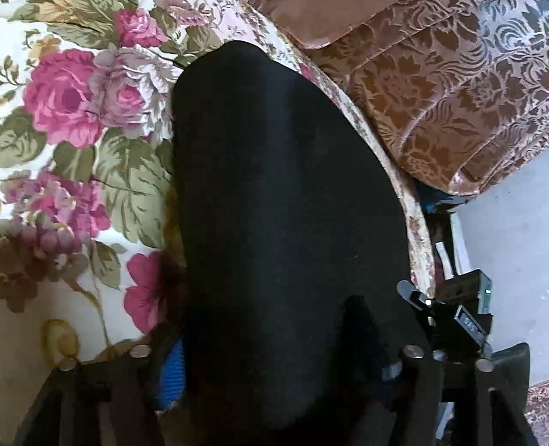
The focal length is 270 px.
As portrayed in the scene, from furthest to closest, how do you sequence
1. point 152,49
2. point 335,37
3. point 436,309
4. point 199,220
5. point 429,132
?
point 429,132, point 335,37, point 436,309, point 152,49, point 199,220

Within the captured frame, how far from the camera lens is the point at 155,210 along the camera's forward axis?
119 mm

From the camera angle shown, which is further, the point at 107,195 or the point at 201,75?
the point at 201,75

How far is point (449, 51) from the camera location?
392 millimetres

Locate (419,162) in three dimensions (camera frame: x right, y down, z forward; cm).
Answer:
(42.3, -17.9, 67.7)

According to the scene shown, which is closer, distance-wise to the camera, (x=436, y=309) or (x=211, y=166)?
(x=211, y=166)

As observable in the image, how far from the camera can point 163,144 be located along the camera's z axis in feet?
0.435

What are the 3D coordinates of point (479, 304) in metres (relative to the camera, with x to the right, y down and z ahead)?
(0.250, 0.099, 0.240)

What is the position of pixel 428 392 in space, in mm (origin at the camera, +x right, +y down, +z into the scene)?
(43, 47, 53)

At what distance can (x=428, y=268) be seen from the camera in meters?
0.718

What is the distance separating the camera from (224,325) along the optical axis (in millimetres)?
92

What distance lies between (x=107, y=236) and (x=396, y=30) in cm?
56.5

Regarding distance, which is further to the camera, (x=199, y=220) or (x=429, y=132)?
(x=429, y=132)

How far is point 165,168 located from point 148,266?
0.053 metres

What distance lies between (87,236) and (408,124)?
2.328 feet

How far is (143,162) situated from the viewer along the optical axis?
0.392ft

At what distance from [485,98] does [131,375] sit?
76.0cm

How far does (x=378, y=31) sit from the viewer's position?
0.386m

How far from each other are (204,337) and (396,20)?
0.561 metres

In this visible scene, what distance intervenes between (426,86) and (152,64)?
59.7 cm

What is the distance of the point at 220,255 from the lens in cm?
10.0

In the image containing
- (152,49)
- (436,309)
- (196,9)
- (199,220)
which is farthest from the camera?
(436,309)

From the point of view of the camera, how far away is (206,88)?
0.133 meters
